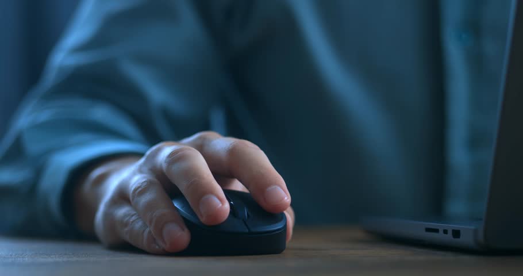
The distance between the lens and the point at <255, 177> is 474 millimeters.
Relative to the point at <477, 234>, the point at <97, 166> is further back by 209 millimeters.
Seen from the camera, the black computer mouse located at <234, 228> lies at a depth of 448 millimeters.
The distance from the camera to the point at <503, 119> comes out to 409 millimeters.
